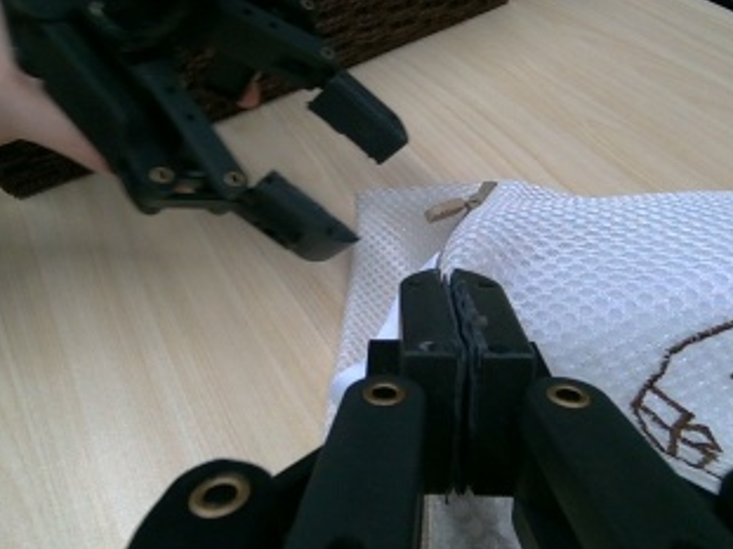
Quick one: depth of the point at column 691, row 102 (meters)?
0.309 meters.

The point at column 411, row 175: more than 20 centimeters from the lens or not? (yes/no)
Yes.

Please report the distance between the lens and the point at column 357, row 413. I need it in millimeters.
67 millimeters.

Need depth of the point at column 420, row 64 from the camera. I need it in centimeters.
35.8 centimeters.

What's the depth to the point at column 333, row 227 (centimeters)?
20.1 centimeters.

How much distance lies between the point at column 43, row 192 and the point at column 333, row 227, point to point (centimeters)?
21.6 centimeters.

